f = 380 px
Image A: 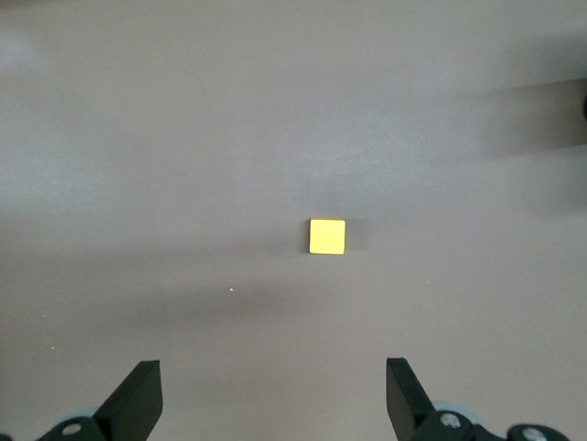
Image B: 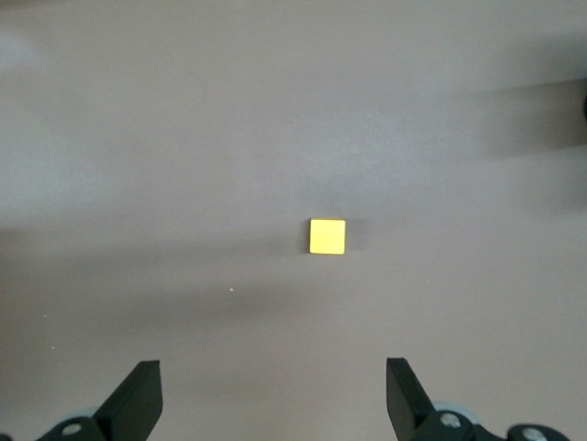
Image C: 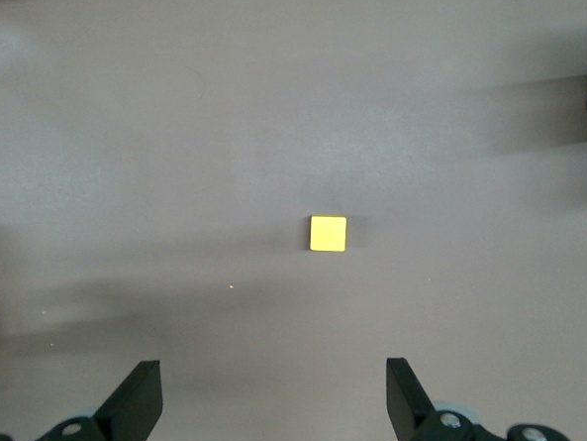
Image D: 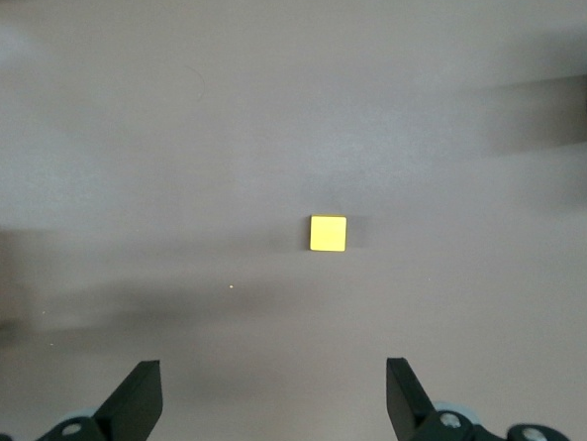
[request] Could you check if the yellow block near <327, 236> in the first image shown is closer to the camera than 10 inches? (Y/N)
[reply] N
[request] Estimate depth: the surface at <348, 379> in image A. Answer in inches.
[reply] Roughly 24 inches from the viewpoint.
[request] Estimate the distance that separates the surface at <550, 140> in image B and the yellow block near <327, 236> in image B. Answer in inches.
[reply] Around 15 inches.
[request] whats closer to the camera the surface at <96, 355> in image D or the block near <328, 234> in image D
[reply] The block near <328, 234> in image D, I think.
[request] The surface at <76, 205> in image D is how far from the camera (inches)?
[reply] Around 24 inches.
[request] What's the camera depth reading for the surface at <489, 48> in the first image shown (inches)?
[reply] Around 22 inches.
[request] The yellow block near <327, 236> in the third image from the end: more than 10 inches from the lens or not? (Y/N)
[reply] Y
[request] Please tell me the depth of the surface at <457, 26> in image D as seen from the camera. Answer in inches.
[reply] Maybe 22 inches.
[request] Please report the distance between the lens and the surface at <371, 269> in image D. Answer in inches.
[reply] About 23 inches from the camera.
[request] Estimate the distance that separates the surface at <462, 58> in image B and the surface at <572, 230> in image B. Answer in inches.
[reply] Best guess: 12 inches.
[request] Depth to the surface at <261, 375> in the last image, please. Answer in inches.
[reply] I'd say 24 inches.
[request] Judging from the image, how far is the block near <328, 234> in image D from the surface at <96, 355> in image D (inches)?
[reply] 17 inches
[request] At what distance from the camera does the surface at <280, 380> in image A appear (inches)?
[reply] 24 inches or so.
